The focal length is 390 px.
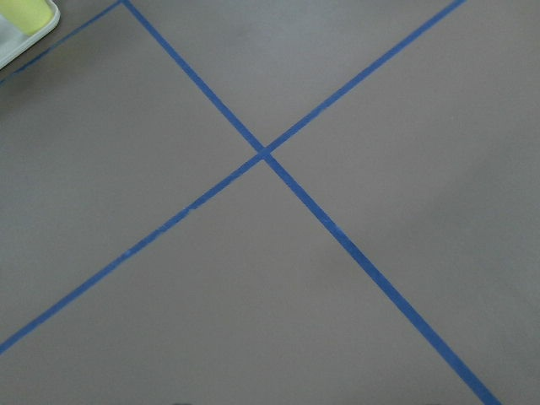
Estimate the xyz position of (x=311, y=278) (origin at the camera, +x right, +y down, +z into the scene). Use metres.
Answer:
(0.038, 0.072, 0.367)

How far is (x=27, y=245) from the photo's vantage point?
0.458 m

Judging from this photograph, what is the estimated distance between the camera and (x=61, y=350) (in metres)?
0.393

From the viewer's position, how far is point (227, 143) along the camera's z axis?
1.496ft

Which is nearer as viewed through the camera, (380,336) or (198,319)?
(380,336)

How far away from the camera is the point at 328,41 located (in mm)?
486

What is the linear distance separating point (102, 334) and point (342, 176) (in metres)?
0.291

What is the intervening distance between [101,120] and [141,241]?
0.197 metres

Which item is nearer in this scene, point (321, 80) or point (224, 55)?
point (321, 80)

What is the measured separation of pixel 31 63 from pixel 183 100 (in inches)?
11.61

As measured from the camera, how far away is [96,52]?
22.89 inches

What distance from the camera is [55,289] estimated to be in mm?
425

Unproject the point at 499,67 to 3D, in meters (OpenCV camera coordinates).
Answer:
(0.244, -0.144, 0.416)

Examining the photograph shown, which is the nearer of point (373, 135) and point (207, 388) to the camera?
point (207, 388)

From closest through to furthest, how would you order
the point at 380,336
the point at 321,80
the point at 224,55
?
the point at 380,336
the point at 321,80
the point at 224,55

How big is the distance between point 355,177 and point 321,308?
0.137 meters

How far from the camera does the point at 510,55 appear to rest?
0.419m

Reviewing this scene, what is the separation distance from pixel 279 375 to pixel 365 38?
1.282 feet

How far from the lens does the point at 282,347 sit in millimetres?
347

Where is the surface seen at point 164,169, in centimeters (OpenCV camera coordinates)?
(-12.6, -3.8, 46.1)

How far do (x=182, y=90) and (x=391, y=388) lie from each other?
41.2 centimetres

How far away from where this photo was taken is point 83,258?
1.422 feet

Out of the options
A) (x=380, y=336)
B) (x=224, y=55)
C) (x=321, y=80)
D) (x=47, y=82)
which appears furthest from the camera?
(x=47, y=82)
